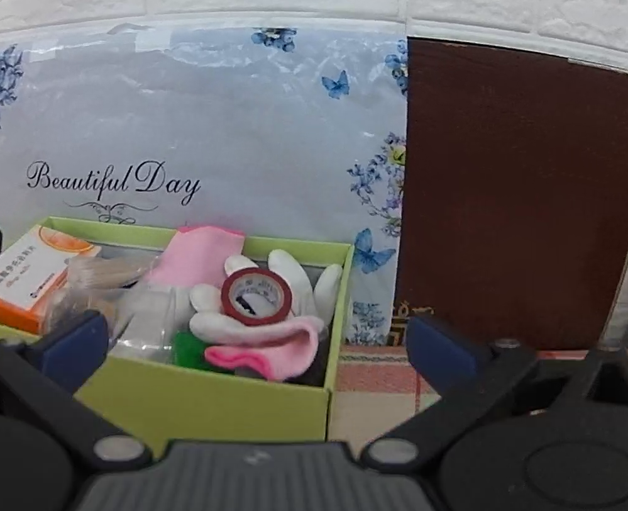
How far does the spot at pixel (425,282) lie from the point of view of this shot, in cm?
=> It's roughly 36.9 centimeters from the lens.
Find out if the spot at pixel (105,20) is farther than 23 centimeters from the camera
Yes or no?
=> yes
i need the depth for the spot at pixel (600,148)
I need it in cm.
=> Maybe 30.5 centimeters.
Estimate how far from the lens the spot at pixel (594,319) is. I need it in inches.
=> That's 14.4 inches.
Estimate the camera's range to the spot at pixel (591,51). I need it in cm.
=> I'd estimate 29.5 centimeters.
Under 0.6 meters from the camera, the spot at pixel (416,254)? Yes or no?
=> yes
